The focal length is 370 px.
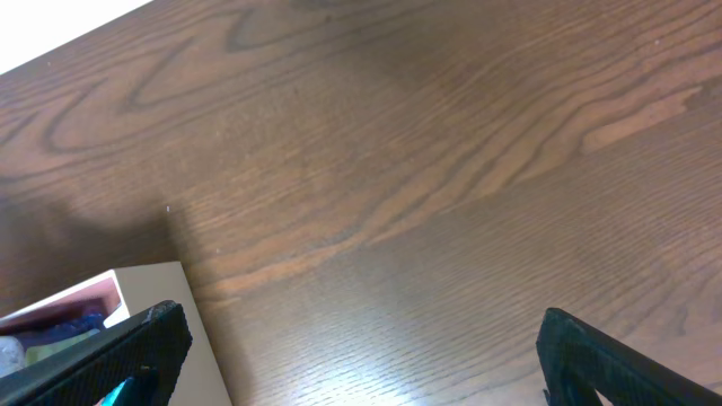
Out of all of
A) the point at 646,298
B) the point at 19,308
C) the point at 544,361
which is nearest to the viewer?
the point at 544,361

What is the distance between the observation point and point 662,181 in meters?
0.335

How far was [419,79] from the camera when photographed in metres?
0.370

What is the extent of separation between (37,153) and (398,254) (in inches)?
16.53

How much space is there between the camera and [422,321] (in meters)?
0.348

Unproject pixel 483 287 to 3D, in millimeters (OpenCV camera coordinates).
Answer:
(119, 81, 344)

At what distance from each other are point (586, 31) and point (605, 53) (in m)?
0.029

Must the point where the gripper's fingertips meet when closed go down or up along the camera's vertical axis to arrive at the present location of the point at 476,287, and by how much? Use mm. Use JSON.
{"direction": "down", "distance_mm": 46}

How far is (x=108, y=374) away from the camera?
6.8cm

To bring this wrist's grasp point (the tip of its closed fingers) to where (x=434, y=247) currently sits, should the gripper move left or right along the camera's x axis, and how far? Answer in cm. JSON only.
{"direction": "right", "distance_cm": 7.5}

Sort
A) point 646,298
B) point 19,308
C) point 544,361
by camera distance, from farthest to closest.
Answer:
point 19,308, point 646,298, point 544,361

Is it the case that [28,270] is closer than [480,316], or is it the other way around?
[480,316]

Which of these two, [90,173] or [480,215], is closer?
[480,215]

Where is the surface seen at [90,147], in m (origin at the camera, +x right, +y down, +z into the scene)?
(-0.298, -0.060, 0.404)

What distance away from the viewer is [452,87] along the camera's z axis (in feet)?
1.197

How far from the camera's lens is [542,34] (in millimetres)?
360

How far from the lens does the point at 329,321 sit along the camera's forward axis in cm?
35.8

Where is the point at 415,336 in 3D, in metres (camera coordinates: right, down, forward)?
(0.055, 0.129, 0.347)

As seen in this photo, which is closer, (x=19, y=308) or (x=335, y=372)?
(x=335, y=372)

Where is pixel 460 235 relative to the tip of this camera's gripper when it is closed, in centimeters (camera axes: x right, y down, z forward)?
(9.9, -0.2, 25.6)

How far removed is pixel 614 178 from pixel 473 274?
0.159 m

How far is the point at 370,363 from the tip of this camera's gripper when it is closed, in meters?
0.282

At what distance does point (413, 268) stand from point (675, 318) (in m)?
0.235

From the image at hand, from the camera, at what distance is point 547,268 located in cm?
33.9

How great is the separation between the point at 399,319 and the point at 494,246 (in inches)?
4.49

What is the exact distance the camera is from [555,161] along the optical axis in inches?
13.67

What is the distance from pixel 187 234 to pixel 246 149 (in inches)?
4.25
